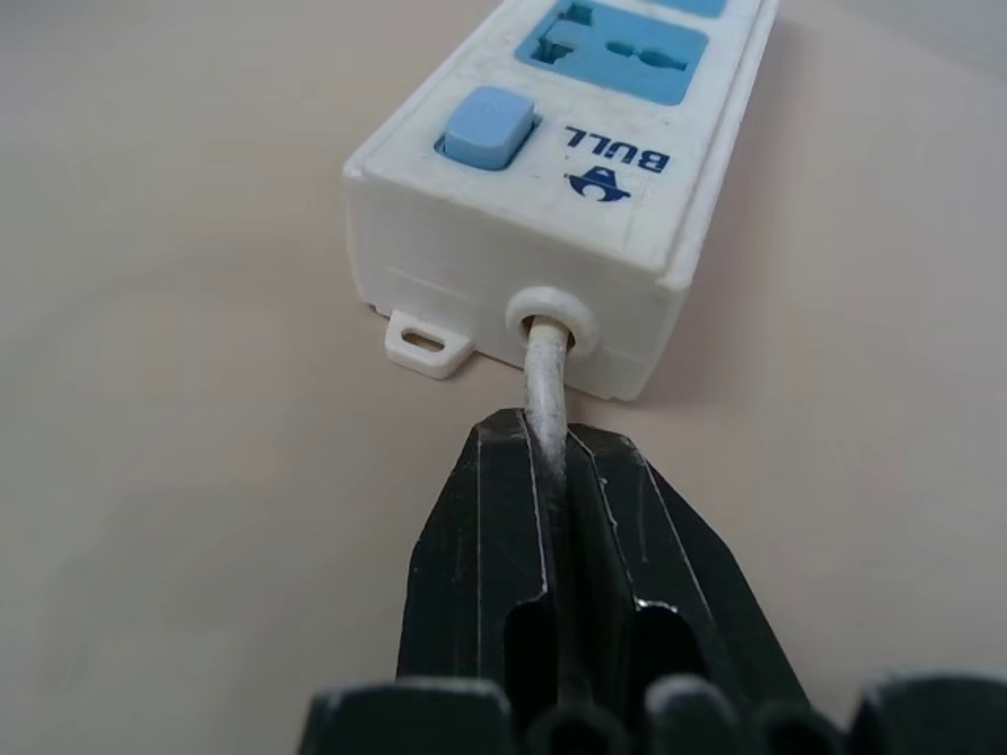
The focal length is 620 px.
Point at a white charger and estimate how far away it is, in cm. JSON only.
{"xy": [543, 180], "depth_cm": 10.7}
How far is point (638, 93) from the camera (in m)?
0.132
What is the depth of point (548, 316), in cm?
11.3
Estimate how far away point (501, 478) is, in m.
0.072
